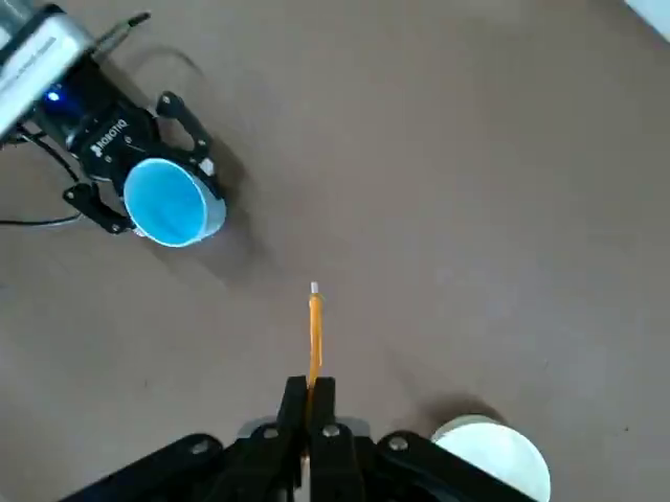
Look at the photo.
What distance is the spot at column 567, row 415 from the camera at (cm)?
42.1 cm.
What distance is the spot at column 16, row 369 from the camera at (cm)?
46.8 cm.
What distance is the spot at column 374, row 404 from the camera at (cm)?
43.6 cm.
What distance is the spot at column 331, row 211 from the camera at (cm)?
43.3 cm.
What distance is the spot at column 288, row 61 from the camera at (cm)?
43.0 cm.
